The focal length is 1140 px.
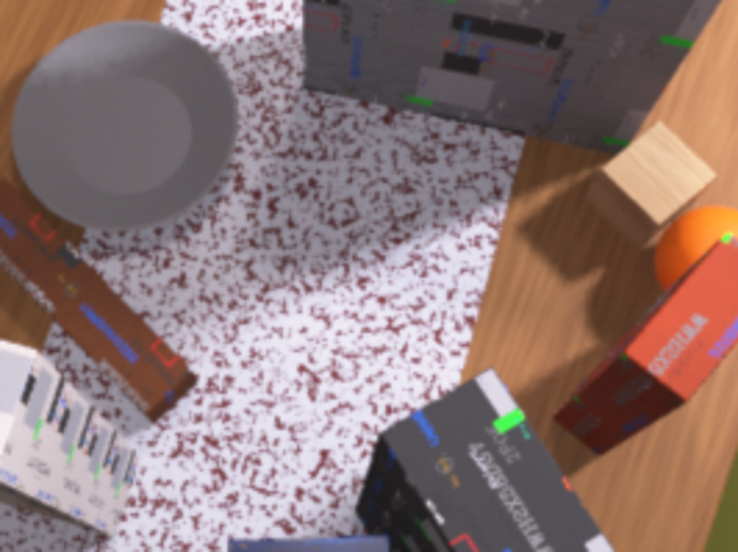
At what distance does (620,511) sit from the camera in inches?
28.71

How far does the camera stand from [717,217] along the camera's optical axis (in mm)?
730

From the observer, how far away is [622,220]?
30.26 inches

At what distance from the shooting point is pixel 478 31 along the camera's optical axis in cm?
69.0

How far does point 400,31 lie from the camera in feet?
2.322

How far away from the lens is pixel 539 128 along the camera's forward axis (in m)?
0.789

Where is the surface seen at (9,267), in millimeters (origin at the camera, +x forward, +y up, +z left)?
(721, 6, 234)

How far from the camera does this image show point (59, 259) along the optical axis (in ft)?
2.375

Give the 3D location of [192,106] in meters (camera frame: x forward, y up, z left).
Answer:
(0.793, 0.118, 0.123)

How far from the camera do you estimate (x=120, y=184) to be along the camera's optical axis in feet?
2.545
